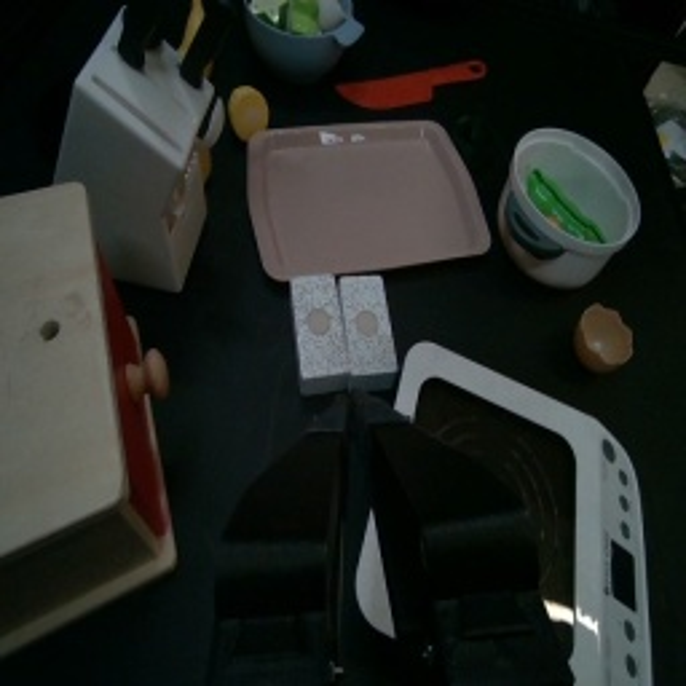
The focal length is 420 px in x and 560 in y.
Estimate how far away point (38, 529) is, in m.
0.175
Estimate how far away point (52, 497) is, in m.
0.181
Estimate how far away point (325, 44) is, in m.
0.499
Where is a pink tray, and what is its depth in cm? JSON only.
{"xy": [341, 199], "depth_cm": 45.7}
